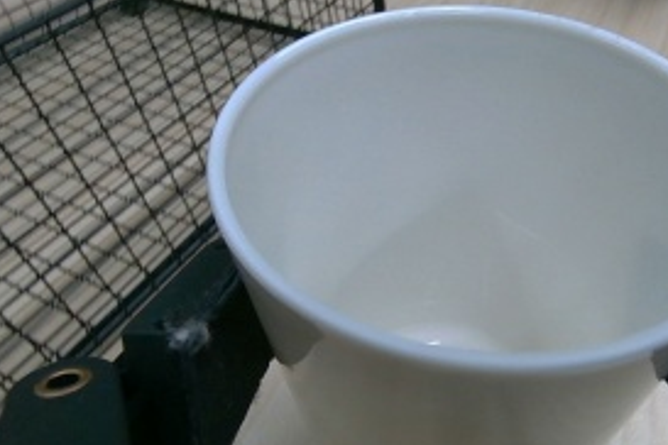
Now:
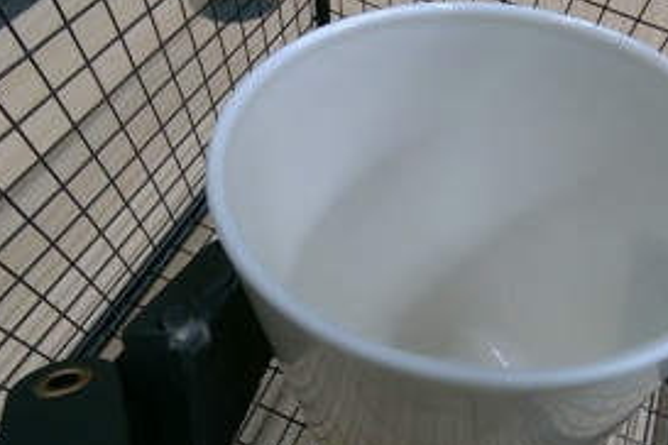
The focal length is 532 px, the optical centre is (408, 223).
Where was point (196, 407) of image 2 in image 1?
on the gripper
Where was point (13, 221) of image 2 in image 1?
out of view
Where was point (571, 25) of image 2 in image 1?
moved
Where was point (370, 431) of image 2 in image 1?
on the gripper
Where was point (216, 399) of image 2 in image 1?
on the gripper
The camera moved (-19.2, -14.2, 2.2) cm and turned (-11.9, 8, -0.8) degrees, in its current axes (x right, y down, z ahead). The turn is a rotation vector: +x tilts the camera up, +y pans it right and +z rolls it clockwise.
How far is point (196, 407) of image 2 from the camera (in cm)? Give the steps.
Same point in image 1: it moves with the camera, so can't triangulate
Depth ≈ 6.5 cm
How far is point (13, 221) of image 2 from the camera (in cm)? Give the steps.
Same point in image 1: out of view, so can't triangulate
Depth ≈ 21.0 cm
